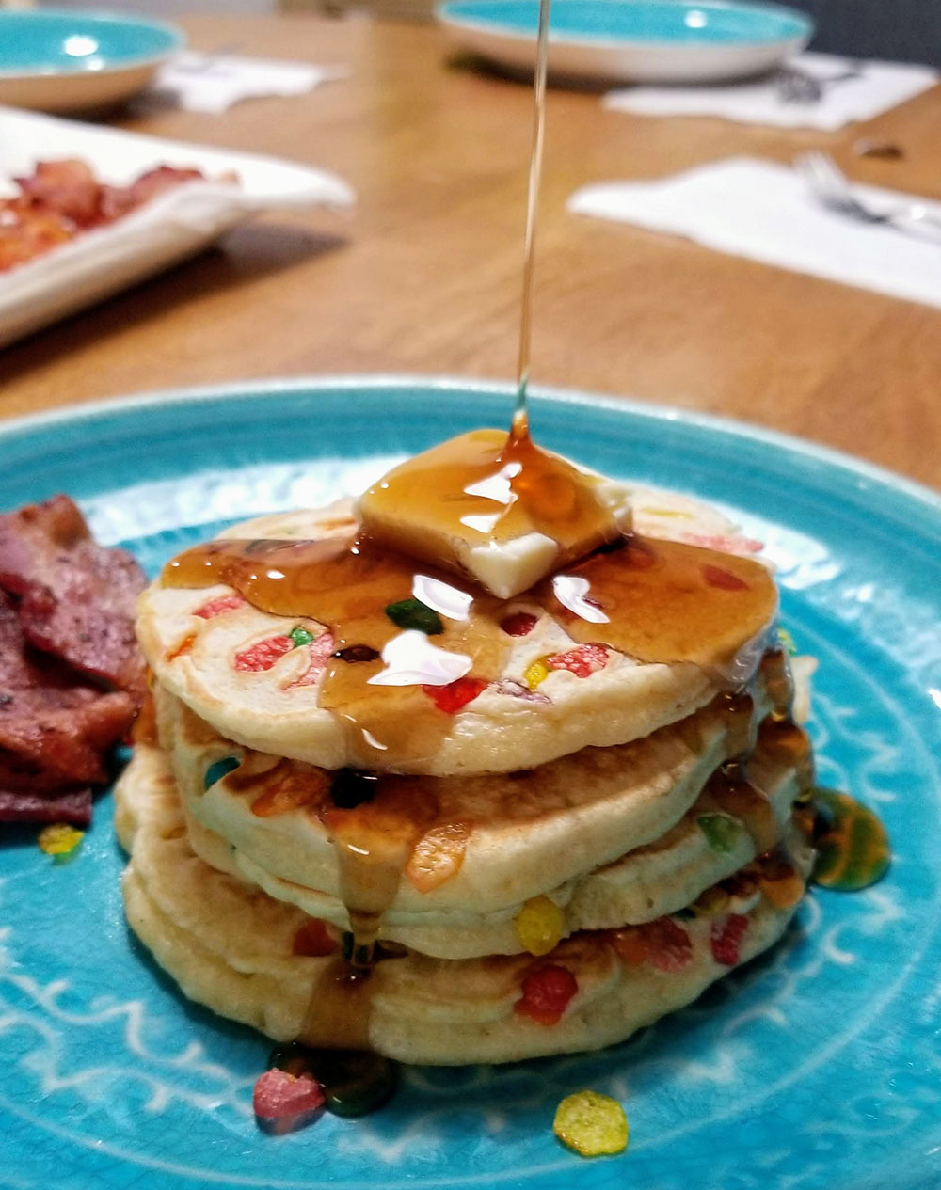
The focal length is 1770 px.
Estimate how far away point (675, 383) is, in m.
0.549
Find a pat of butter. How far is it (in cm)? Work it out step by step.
Location: (493, 511)
Opposite edges: (359, 503), (629, 517)
Apparent size = √((629 - 359)² + (517 - 503)²) = 270 px
Physical size ≈ 5.0 cm
Distance = focal length × physical size / apparent size = 1770 × 5.0 / 270 = 32.8 cm
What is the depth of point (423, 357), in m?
0.566
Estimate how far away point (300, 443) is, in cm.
45.9
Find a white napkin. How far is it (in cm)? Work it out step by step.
Location: (233, 79)
Opposite edges: (152, 86), (347, 71)
Apparent size = √((347 - 152)² + (86 - 71)²) = 196 px
Physical size ≈ 10.2 cm
Distance = focal length × physical size / apparent size = 1770 × 10.2 / 196 = 92.1 cm
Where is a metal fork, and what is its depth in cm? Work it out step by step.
Location: (810, 82)
Opposite edges: (775, 89), (861, 72)
Apparent size = √((861 - 775)² + (89 - 72)²) = 88 px
Physical size ≈ 4.7 cm
Distance = focal length × physical size / apparent size = 1770 × 4.7 / 88 = 94.5 cm
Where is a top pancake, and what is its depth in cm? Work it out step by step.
Location: (457, 737)
Opposite edges: (152, 665), (757, 660)
Apparent size = √((757 - 152)² + (665 - 660)²) = 605 px
Physical size ≈ 10.8 cm
Distance = focal length × physical size / apparent size = 1770 × 10.8 / 605 = 31.6 cm
